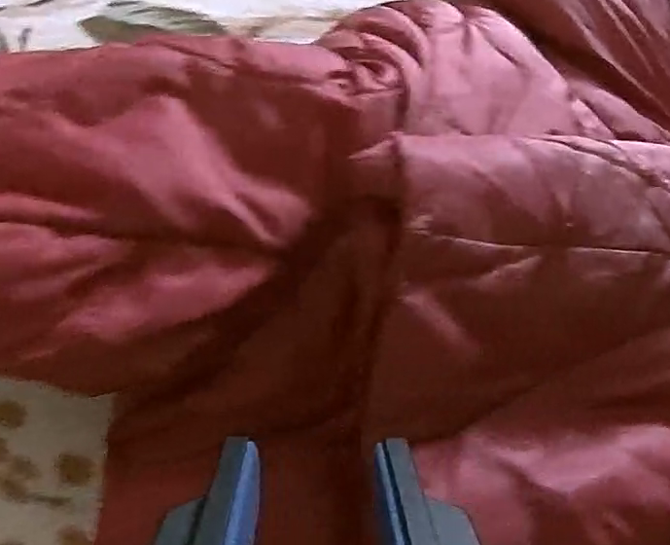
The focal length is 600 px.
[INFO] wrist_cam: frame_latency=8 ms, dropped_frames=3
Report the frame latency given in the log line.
8 ms

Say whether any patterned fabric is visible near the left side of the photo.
Yes, pale patterned fabric shows on the left side.

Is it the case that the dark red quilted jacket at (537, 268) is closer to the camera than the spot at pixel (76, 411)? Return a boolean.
True

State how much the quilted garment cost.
Can't tell from the photo.

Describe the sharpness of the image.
The image is somewhat soft, with fine details smeared.

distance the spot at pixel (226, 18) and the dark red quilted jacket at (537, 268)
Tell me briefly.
Around 21.0 cm.

